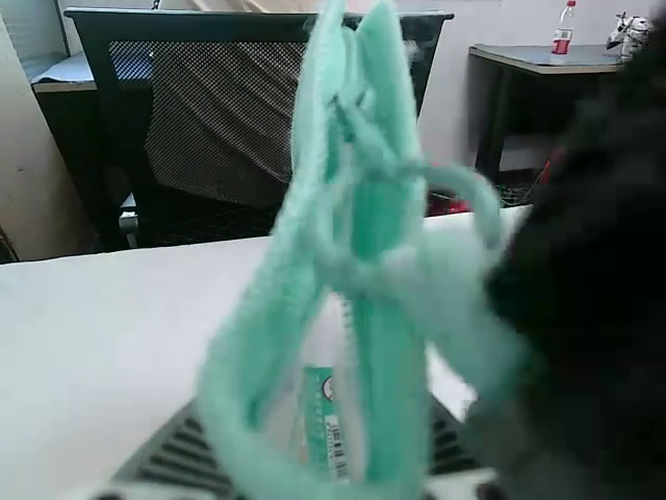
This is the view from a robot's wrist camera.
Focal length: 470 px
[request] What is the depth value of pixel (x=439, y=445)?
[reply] 0.106 m
